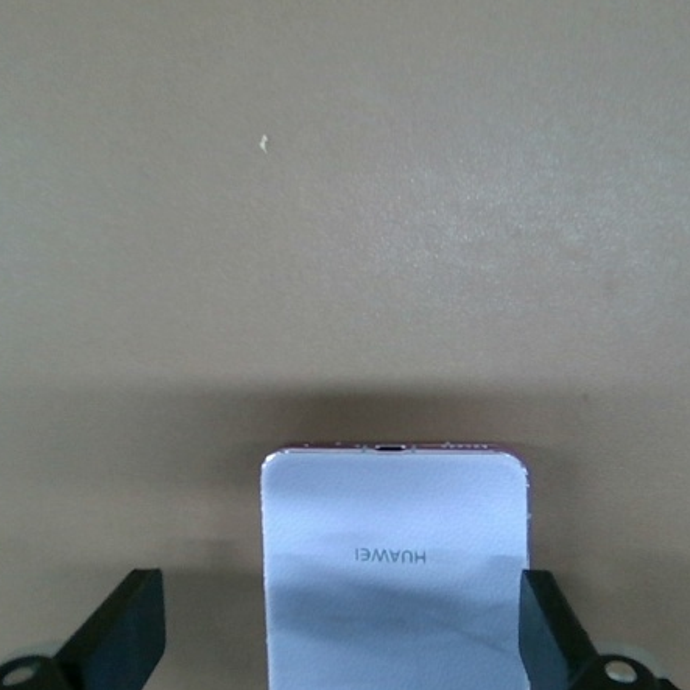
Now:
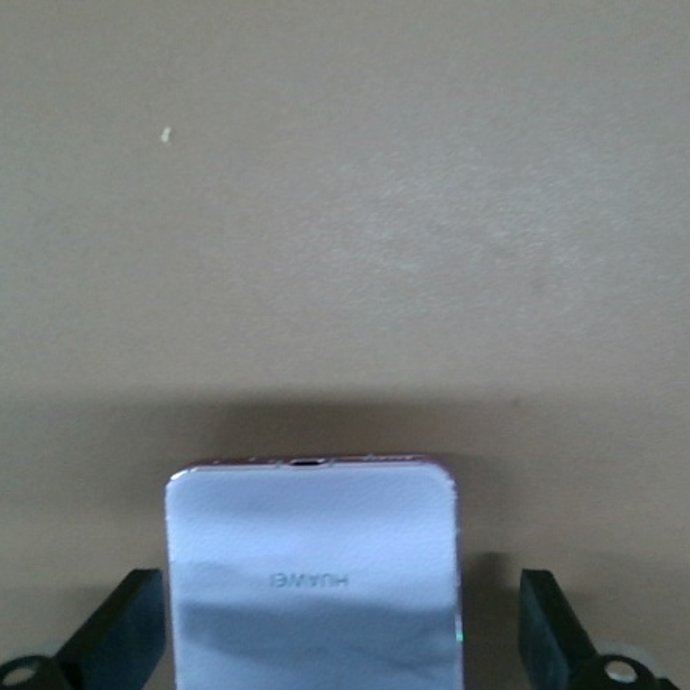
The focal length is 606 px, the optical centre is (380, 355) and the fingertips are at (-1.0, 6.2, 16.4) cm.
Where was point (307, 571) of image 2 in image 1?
[389, 547]
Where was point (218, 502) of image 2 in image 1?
[309, 482]
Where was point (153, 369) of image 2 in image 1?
[248, 359]
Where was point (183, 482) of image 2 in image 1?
[276, 462]
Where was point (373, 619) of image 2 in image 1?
[448, 593]
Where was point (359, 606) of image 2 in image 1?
[435, 581]
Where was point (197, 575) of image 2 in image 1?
[287, 547]
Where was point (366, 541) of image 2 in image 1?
[444, 522]
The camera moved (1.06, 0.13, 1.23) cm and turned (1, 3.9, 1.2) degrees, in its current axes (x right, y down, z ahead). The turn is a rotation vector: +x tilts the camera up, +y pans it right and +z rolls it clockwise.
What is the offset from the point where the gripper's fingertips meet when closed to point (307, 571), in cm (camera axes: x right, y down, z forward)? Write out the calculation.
In image 1: (389, 547)
Lens distortion: small
Corrected for the turn = (389, 547) rotated by (-1, -3.9, -1.2) degrees = (352, 559)
Parallax in x = 352 - 307 = 45 px
Pixels from centre = 352 - 380 = -28 px
Depth = (focal length * move right - pixels from centre * move ahead) / parallax = (606 * 1.06 - (-28) * 1.23) / 45 = (642.36 - (-34.44)) / 45 = 676.8 / 45 = 15.0 cm
Right of the camera = (x - centre x) * depth / focal length = (307 - 380) * 15.0 / 606 = -1.8 cm
Down from the camera = (y - centre y) * depth / focal length = (571 - 355) * 15.0 / 606 = 5.3 cm
From the fingertips = (right, down, depth) - fingertips = (-1.8, 5.3, 15.0) - (-1.0, 6.2, 16.4) = (-0.8, -0.9, -1.4) cm
Between the fingers? yes
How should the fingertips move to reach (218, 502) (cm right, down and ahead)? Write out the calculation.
In image 1: (309, 482)
Lens distortion: small
Corrected for the turn = (309, 482) rotated by (-1, -3.9, -1.2) degrees = (269, 496)
Parallax in x = 269 - 218 = 51 px
Pixels from centre = 269 - 380 = -111 px
Depth = (focal length * move right - pixels from centre * move ahead) / parallax = (606 * 1.06 - (-111) * 1.23) / 51 = (642.36 - (-136.53)) / 51 = 778.89 / 51 = 15.3 cm
Right of the camera = (x - centre x) * depth / focal length = (218 - 380) * 15.3 / 606 = -4.1 cm
Down from the camera = (y - centre y) * depth / focal length = (502 - 355) * 15.3 / 606 = 3.7 cm
From the fingertips = (right, down, depth) - fingertips = (-4.1, 3.7, 15.3) - (-1.0, 6.2, 16.4) = (-3.1, -2.5, -1.1) cm
Between the fingers? no
